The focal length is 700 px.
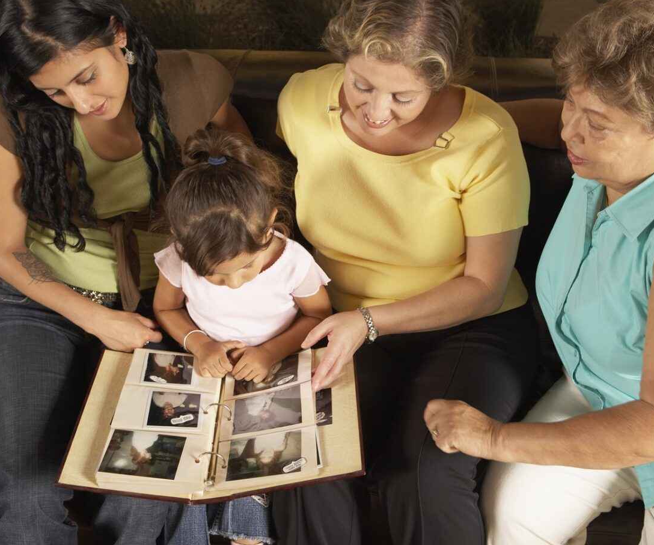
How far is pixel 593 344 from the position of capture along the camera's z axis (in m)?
1.47

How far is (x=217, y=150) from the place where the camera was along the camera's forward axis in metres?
1.58

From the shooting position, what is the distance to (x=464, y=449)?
1.42m

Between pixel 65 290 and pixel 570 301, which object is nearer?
pixel 570 301

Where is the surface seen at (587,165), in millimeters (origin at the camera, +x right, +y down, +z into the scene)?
(476, -195, 1289)

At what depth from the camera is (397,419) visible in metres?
1.60

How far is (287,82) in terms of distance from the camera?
195 centimetres

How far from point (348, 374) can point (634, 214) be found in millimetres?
671

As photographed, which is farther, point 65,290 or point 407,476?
point 65,290

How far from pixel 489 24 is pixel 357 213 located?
92 cm

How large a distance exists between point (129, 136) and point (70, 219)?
0.26 m

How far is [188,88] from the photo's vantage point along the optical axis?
179 cm

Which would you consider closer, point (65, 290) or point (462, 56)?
point (462, 56)

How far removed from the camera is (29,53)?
1.45 metres

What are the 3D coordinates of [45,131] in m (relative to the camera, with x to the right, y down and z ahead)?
(-0.66, -0.33, 1.65)

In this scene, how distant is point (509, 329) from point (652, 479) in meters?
0.48

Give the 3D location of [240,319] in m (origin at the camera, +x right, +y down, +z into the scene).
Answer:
(-0.21, 0.11, 1.71)

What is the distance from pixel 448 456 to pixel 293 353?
16.9 inches

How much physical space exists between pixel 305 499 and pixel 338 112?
2.95ft

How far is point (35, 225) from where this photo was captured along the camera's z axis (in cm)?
185

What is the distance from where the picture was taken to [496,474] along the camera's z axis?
1.55 meters
